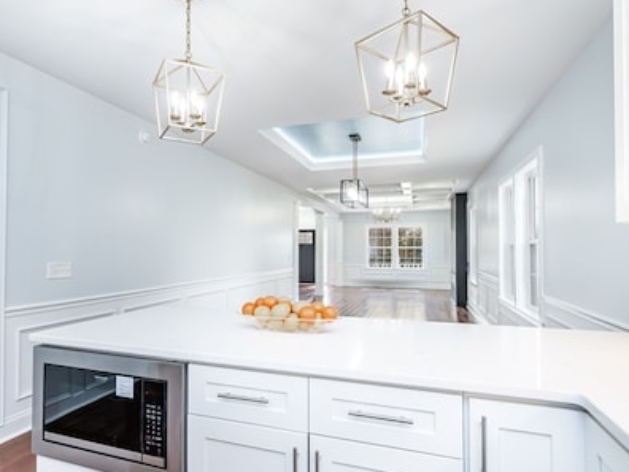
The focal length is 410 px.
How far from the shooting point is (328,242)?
12570mm

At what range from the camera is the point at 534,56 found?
2789 mm

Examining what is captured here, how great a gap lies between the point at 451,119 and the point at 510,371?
326cm

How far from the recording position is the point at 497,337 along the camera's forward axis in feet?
5.54

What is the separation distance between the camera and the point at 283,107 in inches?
141

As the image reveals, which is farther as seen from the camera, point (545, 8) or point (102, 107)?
point (102, 107)

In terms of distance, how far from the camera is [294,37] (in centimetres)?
243

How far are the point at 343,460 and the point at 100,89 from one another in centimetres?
311

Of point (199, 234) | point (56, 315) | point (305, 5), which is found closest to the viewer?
point (305, 5)

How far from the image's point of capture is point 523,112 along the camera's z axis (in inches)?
151

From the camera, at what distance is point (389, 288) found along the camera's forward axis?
41.1 ft

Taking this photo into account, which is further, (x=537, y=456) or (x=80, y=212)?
(x=80, y=212)

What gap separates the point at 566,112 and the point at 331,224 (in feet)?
31.8

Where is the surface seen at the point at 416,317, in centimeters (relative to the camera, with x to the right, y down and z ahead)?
(175, 145, 751)

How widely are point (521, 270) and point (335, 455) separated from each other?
150 inches

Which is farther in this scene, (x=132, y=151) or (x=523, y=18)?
(x=132, y=151)

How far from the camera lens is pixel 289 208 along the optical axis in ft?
26.7

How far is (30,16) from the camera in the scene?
6.85 ft

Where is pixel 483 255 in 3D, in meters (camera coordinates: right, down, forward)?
(2.51, 0.30, 6.60)

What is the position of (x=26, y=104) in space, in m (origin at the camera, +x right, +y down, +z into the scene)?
(-1.98, -0.90, 2.61)

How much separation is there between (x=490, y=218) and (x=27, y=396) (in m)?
5.67

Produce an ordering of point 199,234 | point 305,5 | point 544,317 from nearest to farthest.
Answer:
point 305,5 → point 544,317 → point 199,234

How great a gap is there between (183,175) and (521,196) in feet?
11.6
